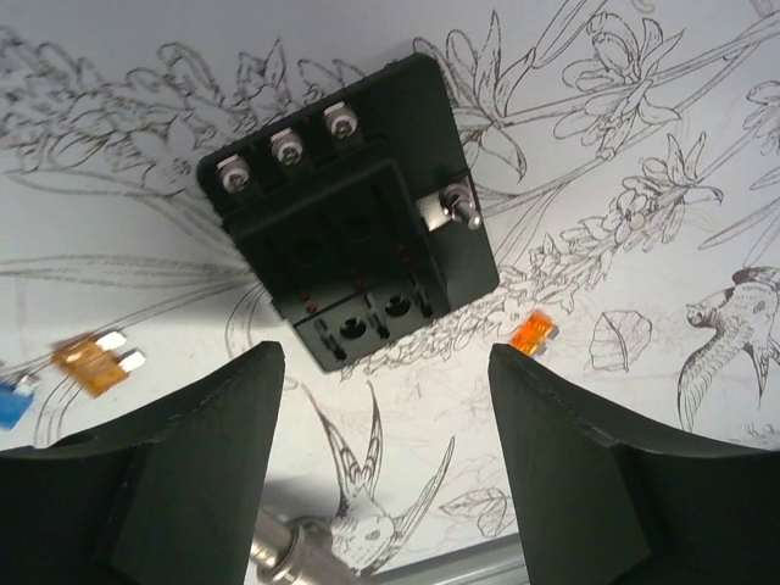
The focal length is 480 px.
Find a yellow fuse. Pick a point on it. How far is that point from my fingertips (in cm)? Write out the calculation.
Where the fingertips would meet: pixel (370, 351), depth ≈ 15.0 cm
Yellow fuse: pixel (88, 360), depth ≈ 14.3 cm
Ahead = object depth − fingertip depth = 14.3 − 15.0 = -0.7 cm
Right of the fingertips ≈ -8.5 cm
Down from the fingertips ≈ 0.2 cm
Straight-line distance = √(ahead² + right² + down²) = √((-0.7)² + (-8.5)² + 0.2²) = 8.5 cm
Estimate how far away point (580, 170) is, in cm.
16.3
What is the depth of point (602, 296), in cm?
20.3
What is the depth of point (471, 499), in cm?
26.4
